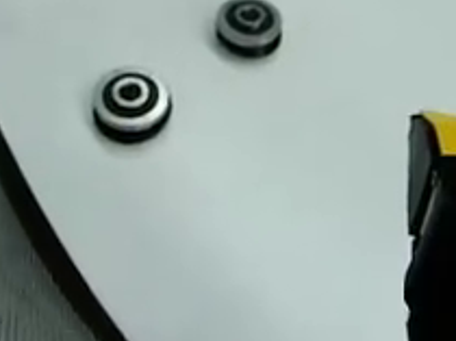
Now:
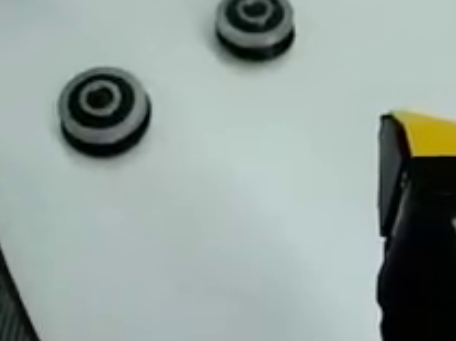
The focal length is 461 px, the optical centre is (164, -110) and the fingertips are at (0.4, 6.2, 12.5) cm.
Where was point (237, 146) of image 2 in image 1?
[244, 130]
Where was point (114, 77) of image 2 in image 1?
[140, 74]
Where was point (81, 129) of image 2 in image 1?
[113, 118]
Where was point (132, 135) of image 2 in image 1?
[156, 124]
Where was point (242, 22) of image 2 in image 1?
[240, 25]
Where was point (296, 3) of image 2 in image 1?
[282, 9]
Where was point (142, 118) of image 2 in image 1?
[164, 110]
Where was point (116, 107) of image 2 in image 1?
[144, 100]
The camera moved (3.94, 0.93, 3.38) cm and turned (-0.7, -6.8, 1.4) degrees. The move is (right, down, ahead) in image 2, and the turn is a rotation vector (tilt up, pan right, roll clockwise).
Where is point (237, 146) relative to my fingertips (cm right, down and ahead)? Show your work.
In image 1: (244, 130)
Lens distortion: significant, but it mostly cancels in the depth
Without the rotation = (244, 130) rotated by (0.7, 6.8, -1.4) degrees = (307, 127)
Parallax in x = 307 − 237 = 70 px
Pixels from centre = 307 − 164 = 143 px
Depth = (focal length × move right − pixels from centre × move ahead) ÷ parallax = (461 × 3.94 − 143 × 3.38) ÷ 70 = (1816.34 − 483.34) ÷ 70 = 1333 ÷ 70 = 19.0 cm
Right of the camera ≈ 3.5 cm
Down from the camera ≈ 11.9 cm
From the fingertips = (right, down, depth) − fingertips = (3.5, 11.9, 19.0) − (0.4, 6.2, 12.5) = (3.1, 5.7, 6.5) cm
Would closing now pinch that exact spot? no
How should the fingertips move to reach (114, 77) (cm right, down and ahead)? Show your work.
In image 1: (140, 74)
Lens distortion: significant, but it mostly cancels in the depth
Without the rotation = (140, 74) rotated by (0.7, 6.8, -1.4) degrees = (199, 68)
Parallax in x = 199 − 114 = 85 px
Pixels from centre = 199 − 164 = 35 px
Depth = (focal length × move right − pixels from centre × move ahead) ÷ parallax = (461 × 3.94 − 35 × 3.38) ÷ 85 = (1816.34 − 118.3) ÷ 85 = 1698.04 ÷ 85 = 20.0 cm
Right of the camera ≈ -2.3 cm
Down from the camera ≈ 8.6 cm
From the fingertips = (right, down, depth) − fingertips = (-2.3, 8.6, 20.0) − (0.4, 6.2, 12.5) = (-2.7, 2.4, 7.5) cm
Would closing now pinch that exact spot? no
